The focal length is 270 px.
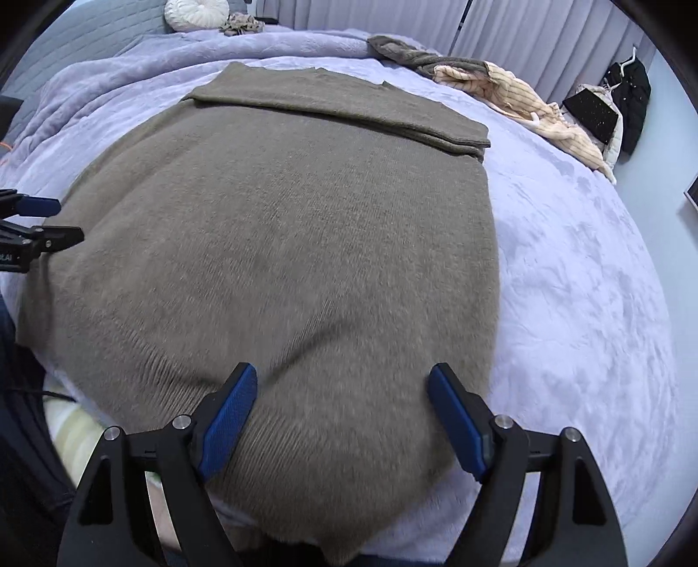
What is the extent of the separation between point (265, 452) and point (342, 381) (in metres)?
0.045

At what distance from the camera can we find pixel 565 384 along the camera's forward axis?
125 mm

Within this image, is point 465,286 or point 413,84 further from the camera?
point 413,84

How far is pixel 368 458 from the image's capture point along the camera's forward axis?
3.72 inches

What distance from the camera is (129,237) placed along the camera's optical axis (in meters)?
0.130

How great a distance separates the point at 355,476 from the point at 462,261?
134mm

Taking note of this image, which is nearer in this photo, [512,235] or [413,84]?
[512,235]

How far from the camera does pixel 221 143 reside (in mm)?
199

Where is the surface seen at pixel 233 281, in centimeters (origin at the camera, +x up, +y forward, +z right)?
(0.9, 12.8, -5.5)

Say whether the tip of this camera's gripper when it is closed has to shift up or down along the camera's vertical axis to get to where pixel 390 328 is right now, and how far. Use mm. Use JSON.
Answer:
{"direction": "up", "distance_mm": 22}

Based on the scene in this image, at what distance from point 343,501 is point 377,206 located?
6.61 inches

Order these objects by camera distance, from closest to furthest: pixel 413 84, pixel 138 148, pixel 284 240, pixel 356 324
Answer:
1. pixel 356 324
2. pixel 284 240
3. pixel 138 148
4. pixel 413 84

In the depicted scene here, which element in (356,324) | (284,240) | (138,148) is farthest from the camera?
(138,148)

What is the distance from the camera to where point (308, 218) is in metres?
0.156

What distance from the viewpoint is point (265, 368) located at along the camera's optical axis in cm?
11.0

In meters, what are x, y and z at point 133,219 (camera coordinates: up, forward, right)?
(0.054, 0.138, -0.143)

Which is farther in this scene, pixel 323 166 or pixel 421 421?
pixel 323 166

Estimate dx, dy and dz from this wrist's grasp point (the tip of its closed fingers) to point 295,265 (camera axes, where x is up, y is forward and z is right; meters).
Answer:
(0.053, 0.009, -0.025)

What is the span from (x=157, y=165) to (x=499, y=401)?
304mm

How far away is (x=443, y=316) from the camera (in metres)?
0.133

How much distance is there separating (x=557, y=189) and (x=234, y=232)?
451 mm

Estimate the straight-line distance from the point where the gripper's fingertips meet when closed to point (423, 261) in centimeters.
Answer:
7.7

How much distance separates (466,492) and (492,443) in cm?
5.7

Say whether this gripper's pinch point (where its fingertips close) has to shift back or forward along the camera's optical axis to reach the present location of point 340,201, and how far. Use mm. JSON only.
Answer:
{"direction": "forward", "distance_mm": 39}

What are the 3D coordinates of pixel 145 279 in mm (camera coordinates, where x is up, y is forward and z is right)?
(10, 119, -108)

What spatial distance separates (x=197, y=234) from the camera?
139 mm

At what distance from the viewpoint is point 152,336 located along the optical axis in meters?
0.106
